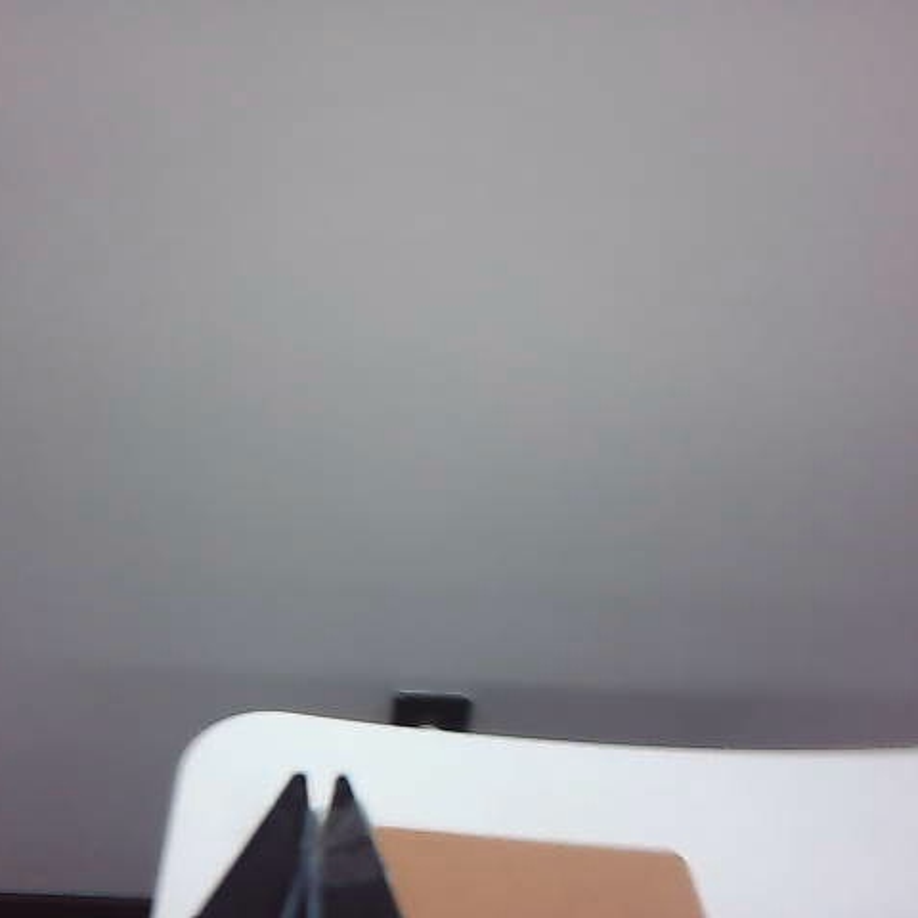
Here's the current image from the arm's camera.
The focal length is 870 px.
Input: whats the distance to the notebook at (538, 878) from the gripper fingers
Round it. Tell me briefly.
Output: Around 16 inches to the notebook at (538, 878).
